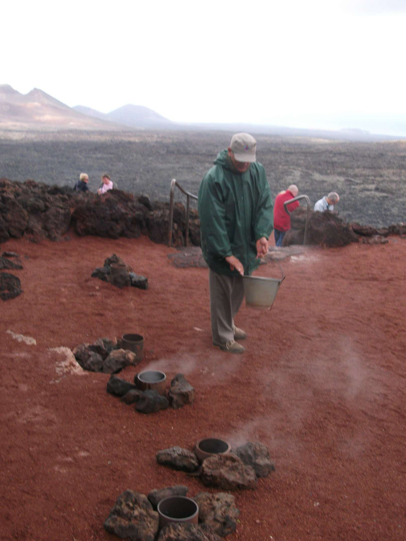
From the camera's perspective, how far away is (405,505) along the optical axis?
336cm

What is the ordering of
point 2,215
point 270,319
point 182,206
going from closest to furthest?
1. point 270,319
2. point 2,215
3. point 182,206

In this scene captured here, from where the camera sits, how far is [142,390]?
4.39 m

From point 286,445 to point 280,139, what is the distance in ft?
231

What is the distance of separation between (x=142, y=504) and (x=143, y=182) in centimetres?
2196

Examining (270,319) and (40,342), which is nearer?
(40,342)

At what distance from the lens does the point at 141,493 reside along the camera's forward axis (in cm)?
317

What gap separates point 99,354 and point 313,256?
18.6 ft

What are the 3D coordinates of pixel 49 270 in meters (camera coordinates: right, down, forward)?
(-2.18, 0.01, 7.78)

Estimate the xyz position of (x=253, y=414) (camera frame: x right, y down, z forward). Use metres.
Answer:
(0.39, 1.11, 4.31)

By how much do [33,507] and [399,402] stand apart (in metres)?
3.08

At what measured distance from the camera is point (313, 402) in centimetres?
456

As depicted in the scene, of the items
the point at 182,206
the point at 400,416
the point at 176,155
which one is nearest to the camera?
the point at 400,416

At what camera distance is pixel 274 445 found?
12.8ft

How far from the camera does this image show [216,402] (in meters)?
4.42

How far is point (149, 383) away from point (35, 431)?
96 centimetres

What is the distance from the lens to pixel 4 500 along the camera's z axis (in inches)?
119

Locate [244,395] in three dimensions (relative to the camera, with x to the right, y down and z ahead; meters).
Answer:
(0.34, 1.03, 4.61)

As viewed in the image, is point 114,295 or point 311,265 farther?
point 311,265

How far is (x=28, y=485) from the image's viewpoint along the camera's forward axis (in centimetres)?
315

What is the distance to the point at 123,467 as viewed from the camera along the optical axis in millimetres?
3432

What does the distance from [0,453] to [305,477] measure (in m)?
1.92

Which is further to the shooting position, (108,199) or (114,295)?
(108,199)
